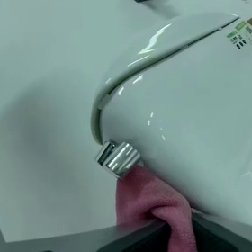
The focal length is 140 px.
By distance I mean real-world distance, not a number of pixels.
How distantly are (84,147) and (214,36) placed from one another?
1.229 feet

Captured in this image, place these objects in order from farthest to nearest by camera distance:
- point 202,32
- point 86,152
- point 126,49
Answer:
1. point 126,49
2. point 86,152
3. point 202,32

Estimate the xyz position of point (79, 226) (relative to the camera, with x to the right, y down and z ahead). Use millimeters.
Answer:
(-145, 253, 326)

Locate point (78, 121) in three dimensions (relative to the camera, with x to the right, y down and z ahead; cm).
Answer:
(-13.2, -1.5, 39.8)

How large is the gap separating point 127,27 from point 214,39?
447mm

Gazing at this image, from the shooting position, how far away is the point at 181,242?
0.068 metres

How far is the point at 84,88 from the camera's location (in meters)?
0.423

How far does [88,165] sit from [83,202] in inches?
3.85

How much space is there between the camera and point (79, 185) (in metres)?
0.355

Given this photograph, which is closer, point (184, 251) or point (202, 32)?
point (184, 251)

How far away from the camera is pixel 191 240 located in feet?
0.217

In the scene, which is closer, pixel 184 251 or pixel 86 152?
pixel 184 251

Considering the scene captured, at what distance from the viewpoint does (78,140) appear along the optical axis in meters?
0.384

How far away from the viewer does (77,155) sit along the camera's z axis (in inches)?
14.75

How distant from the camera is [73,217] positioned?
331 millimetres

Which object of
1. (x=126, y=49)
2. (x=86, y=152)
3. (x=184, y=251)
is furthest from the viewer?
(x=126, y=49)

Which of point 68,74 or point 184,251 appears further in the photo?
point 68,74

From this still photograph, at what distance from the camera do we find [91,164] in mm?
373

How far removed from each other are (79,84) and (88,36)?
7.66 inches

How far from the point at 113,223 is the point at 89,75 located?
42.9 cm

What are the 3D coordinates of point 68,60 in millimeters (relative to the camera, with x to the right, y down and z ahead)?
(-190, -201, 439)

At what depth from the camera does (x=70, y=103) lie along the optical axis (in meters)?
0.408

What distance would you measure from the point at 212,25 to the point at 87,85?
0.353 meters
